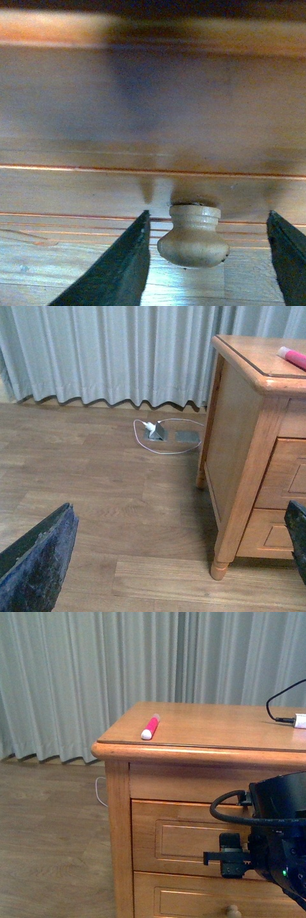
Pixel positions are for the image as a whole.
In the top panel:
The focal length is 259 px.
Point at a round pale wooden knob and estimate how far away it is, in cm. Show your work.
Position in the image: (193, 236)
Endpoints: (193, 202), (193, 267)
Size in pixels = 267 - 202 = 65 px
Actual size ≈ 2.2 cm
Depth = focal length × actual size / size in pixels = 259 × 2.2 / 65 = 8.8 cm
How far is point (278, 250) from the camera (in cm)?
8.8
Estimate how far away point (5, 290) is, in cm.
36.6
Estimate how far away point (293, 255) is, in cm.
7.8
